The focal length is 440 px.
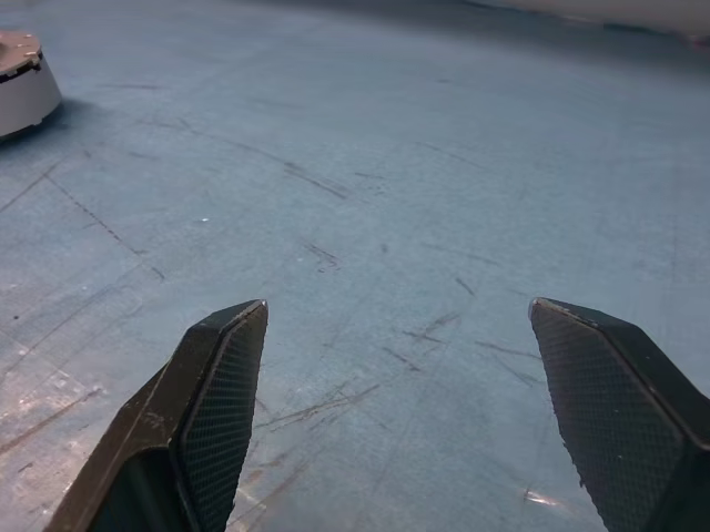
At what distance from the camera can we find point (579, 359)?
8.5 centimetres

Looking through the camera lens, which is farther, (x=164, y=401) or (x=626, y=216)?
(x=626, y=216)

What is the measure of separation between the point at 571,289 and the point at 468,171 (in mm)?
91

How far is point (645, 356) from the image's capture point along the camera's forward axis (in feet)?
0.235

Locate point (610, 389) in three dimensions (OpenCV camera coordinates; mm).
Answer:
(44, 20, 75)

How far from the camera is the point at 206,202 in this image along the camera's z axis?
222 millimetres

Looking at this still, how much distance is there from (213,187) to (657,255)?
0.216m

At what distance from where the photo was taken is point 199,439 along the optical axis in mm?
66

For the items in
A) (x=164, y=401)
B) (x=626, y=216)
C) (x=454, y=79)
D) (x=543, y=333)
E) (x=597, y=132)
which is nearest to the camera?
(x=164, y=401)

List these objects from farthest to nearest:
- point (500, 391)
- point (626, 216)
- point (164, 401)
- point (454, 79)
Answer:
point (454, 79), point (626, 216), point (500, 391), point (164, 401)

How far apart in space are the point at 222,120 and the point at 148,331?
0.544 feet

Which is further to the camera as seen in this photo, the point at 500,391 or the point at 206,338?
the point at 500,391

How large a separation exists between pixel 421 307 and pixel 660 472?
0.374ft

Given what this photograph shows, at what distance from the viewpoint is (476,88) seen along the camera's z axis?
31.5 centimetres

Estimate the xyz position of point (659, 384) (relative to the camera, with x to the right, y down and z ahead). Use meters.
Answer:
(0.047, 0.017, 0.066)

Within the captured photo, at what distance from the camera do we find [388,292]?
18.1 centimetres

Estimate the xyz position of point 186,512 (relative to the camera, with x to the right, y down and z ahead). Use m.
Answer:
(-0.024, 0.036, 0.064)

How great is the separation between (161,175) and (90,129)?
0.259 ft

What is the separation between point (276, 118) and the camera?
0.283 meters

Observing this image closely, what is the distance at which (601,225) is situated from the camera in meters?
0.211

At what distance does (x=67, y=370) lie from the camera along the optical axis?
6.05 inches

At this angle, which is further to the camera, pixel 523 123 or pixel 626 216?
pixel 523 123

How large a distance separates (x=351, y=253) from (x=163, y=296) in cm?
8.1
